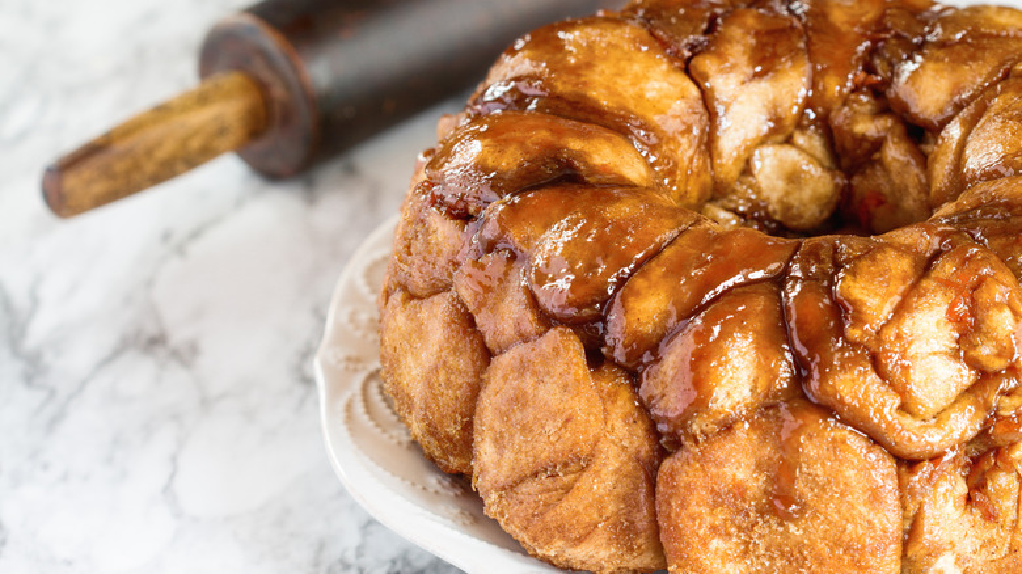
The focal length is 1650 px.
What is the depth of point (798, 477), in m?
0.41
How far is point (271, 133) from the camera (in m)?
0.71
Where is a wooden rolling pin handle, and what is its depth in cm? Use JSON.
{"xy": [157, 143], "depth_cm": 64.9}
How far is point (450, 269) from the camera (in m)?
0.46
